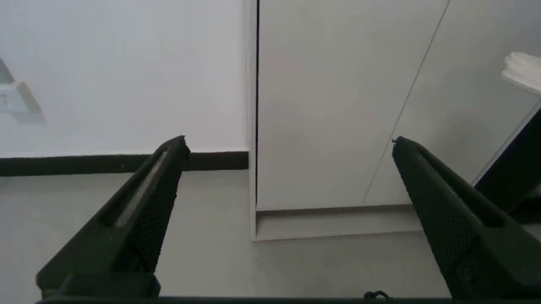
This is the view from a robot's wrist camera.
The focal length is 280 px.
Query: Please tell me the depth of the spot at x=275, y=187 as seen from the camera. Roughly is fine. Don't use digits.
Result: fifty-eight centimetres
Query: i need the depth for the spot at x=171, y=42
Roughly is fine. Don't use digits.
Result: sixty-four centimetres
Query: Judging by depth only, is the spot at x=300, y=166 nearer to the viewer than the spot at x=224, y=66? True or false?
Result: true
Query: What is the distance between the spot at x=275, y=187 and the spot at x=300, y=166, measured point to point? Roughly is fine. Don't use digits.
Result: seven centimetres
